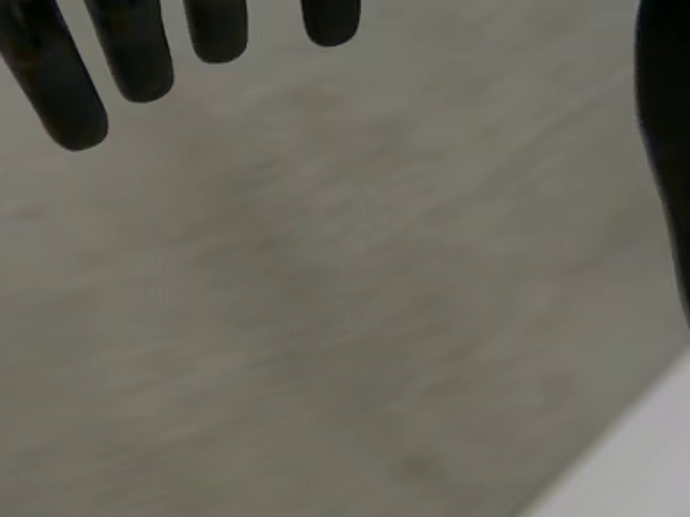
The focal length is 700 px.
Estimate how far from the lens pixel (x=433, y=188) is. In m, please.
approximately 0.732 m
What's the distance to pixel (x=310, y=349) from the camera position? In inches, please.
approximately 25.4 in
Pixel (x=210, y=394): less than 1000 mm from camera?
yes
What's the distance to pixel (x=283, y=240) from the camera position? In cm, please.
approximately 66.0 cm
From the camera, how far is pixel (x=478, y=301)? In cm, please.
approximately 72.1 cm
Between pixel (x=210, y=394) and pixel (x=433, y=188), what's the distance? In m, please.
approximately 0.310 m
